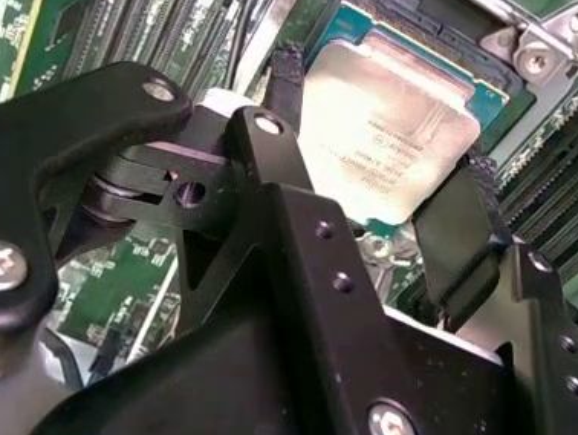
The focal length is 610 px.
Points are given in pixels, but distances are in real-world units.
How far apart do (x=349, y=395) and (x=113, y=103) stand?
5.9 cm

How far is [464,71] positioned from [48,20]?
0.093 metres

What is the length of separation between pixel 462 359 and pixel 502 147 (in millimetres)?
88

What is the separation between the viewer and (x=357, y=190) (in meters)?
0.153

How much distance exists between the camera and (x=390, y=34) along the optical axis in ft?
0.446

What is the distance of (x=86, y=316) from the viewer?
22.8 centimetres

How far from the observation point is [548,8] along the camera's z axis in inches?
5.37

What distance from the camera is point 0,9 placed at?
0.506 feet

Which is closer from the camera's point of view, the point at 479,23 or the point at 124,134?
the point at 124,134

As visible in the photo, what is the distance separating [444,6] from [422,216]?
5.2 centimetres

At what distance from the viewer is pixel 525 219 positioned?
17.4cm

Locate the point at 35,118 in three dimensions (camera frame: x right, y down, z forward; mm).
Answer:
(-35, -14, 85)

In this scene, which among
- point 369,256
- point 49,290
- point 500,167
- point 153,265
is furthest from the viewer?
point 153,265

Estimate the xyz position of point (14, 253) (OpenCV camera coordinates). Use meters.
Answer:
(-0.029, 0.004, 0.066)

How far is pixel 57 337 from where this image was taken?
22.3 cm

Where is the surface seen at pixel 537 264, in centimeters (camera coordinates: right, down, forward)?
(4.9, 0.9, 11.7)

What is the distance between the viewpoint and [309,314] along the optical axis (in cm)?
7.2

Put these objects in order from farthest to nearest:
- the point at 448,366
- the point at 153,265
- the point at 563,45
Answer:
1. the point at 153,265
2. the point at 563,45
3. the point at 448,366

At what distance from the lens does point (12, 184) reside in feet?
0.241

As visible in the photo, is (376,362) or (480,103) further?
(480,103)

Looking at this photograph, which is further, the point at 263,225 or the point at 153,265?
the point at 153,265

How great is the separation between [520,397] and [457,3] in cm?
9.3

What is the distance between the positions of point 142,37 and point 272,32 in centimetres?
3.3
